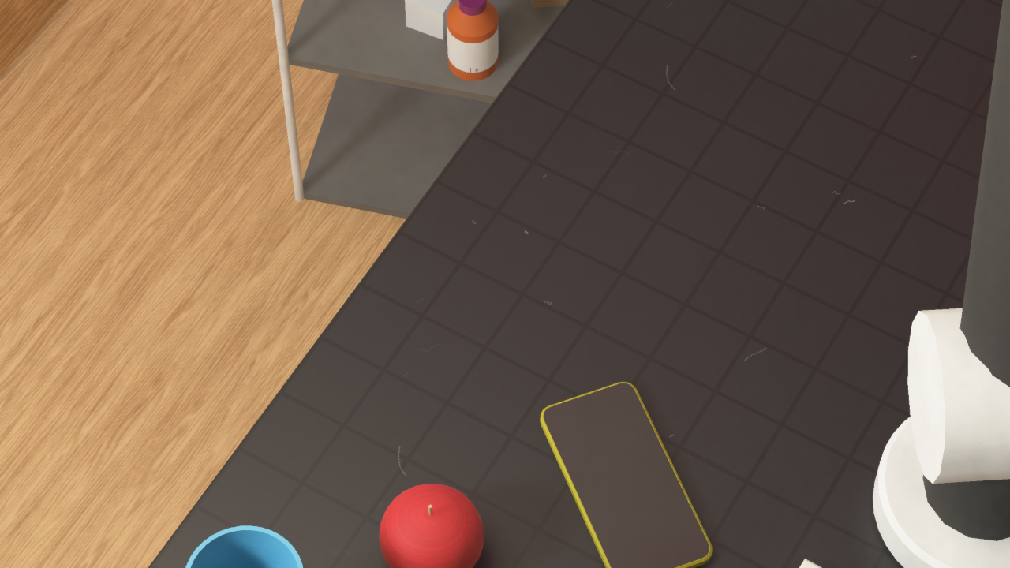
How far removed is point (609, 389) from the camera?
68.71 inches

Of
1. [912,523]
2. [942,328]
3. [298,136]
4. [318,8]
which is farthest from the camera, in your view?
[298,136]

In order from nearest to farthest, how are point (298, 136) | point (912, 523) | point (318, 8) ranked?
point (912, 523) → point (318, 8) → point (298, 136)

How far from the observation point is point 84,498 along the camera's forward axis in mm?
2729

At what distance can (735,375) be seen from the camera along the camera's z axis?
1.761m

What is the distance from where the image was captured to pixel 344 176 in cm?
294.5

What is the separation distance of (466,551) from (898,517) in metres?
0.287

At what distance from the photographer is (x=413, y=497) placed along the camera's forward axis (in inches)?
64.62

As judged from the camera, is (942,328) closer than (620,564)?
Yes

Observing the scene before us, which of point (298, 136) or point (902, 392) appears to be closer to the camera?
point (902, 392)

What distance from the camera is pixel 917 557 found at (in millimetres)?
1653

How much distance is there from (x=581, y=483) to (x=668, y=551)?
3.03 inches

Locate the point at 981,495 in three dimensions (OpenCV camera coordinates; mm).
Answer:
(304, 135, 1607)

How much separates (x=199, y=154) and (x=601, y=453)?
1.355 m

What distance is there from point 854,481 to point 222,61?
151.0 centimetres

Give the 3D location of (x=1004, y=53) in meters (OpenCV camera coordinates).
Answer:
(0.277, -0.128, 1.393)

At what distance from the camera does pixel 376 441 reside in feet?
5.682

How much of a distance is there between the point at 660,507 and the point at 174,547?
0.327 metres

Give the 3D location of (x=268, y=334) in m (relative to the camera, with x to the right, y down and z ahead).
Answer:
(-0.267, 0.057, 2.842)

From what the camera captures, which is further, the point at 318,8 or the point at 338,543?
the point at 318,8

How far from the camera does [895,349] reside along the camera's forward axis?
5.817ft

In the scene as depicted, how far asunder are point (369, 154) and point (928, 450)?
4.849ft

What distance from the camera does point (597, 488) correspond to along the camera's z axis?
5.589ft
